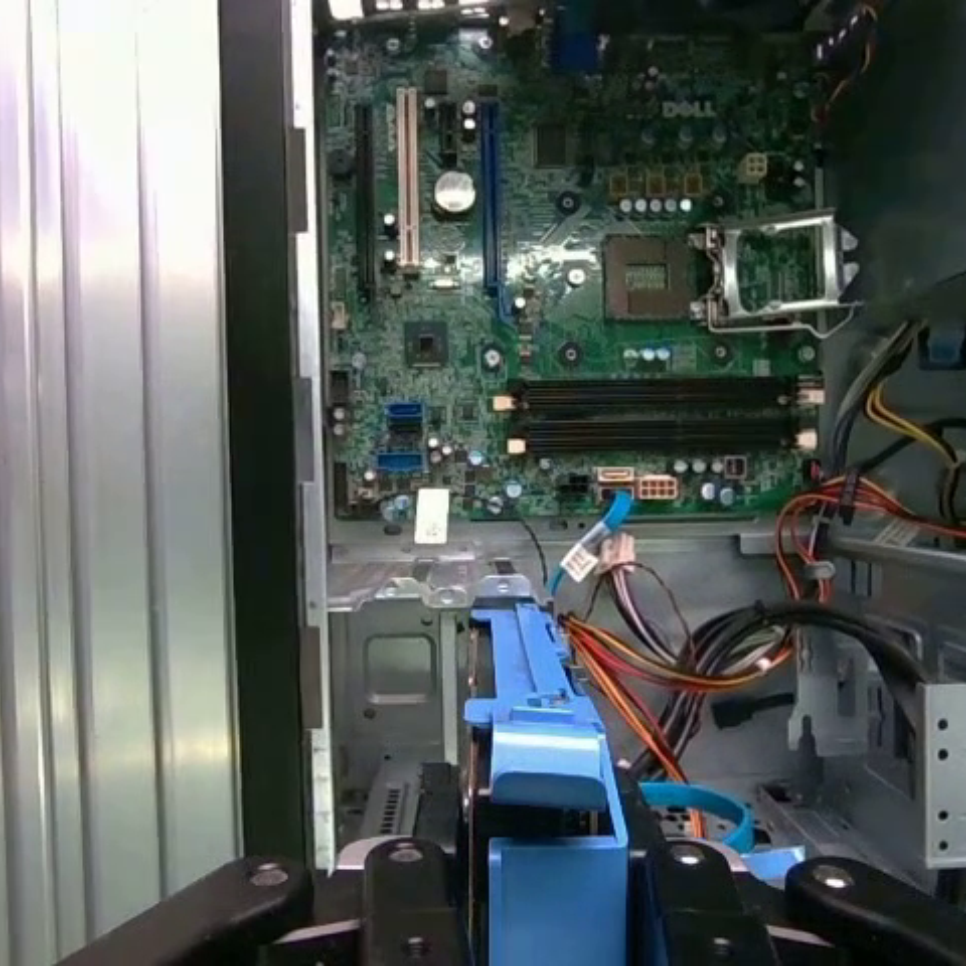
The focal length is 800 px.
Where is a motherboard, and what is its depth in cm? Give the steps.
Pixel: (528, 180)
Opposite edges: (569, 40), (576, 515)
Size in the image = √((576 − 569)² + (515 − 40)²) = 475 px
Physical size ≈ 23.3 cm
Depth = focal length × physical size / size in the image = 800 × 23.3 / 475 = 39.2 cm
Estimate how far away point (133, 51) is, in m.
0.404
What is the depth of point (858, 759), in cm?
37.1
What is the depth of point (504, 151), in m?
0.395
